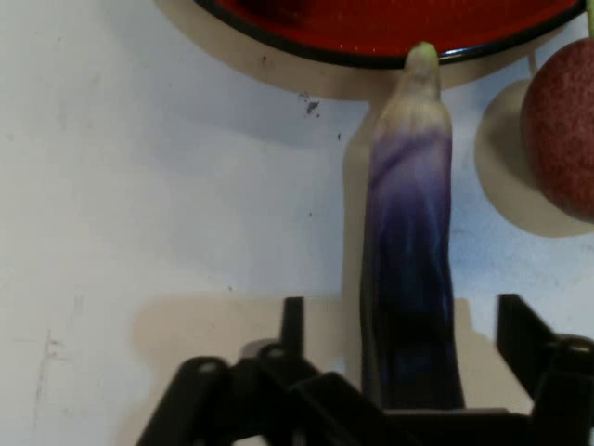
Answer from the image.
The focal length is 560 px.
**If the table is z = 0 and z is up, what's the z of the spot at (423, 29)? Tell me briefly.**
It's 1.7 cm up.

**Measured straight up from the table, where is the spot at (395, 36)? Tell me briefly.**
Its height is 1.7 cm.

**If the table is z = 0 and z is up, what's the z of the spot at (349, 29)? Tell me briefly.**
Its height is 1.6 cm.

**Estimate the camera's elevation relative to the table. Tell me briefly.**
It's 23.9 cm up.

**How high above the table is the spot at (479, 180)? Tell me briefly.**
Its height is 0.0 cm.

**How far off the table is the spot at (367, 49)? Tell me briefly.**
It's 3.5 cm up.

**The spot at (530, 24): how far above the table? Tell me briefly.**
Its height is 3.4 cm.

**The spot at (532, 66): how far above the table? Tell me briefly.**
Its height is 0.0 cm.

